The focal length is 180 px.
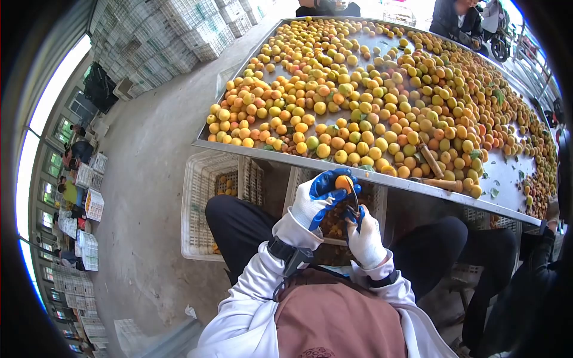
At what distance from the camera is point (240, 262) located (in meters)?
0.457

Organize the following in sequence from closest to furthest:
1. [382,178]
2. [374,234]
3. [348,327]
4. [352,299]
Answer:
[348,327]
[352,299]
[374,234]
[382,178]

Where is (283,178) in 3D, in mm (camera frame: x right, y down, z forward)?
(-57, -2, 980)

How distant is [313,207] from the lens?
32.9cm

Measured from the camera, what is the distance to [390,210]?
0.833 metres

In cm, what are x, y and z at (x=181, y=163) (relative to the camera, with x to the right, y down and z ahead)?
(-86.3, -11.3, 121.4)

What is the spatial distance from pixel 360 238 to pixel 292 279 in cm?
21.0

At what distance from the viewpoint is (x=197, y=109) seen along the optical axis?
1.471m

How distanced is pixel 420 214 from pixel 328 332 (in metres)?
0.708

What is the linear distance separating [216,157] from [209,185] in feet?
0.653

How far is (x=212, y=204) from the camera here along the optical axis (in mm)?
478

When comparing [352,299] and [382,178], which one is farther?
[382,178]

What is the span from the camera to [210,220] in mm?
463

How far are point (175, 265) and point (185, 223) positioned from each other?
0.508 meters

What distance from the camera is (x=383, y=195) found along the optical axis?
0.571 m

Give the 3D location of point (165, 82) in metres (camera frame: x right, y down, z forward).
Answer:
(-1.833, -1.380, 1.870)

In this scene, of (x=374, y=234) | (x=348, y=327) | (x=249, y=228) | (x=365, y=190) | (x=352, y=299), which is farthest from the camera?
(x=365, y=190)

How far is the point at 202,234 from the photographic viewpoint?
0.838 m

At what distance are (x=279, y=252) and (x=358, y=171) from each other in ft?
0.896

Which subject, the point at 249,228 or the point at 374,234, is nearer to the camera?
the point at 374,234

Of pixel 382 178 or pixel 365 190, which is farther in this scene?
pixel 365 190

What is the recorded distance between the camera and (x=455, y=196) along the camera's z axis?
1.145 feet

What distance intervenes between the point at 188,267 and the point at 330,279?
0.963 metres
